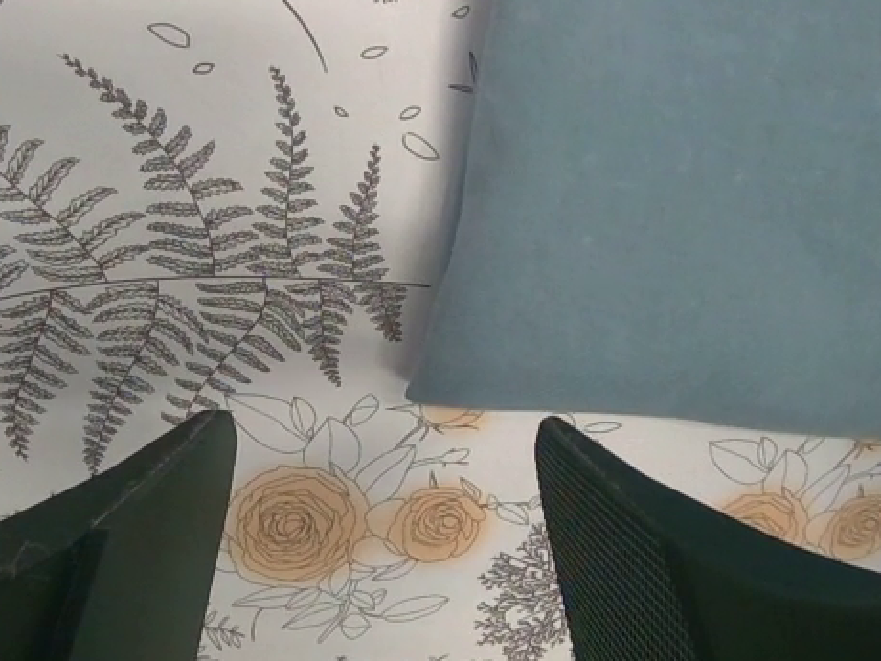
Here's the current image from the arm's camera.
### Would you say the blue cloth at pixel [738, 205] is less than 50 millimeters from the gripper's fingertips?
No.

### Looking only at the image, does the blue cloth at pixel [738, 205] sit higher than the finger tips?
Yes.

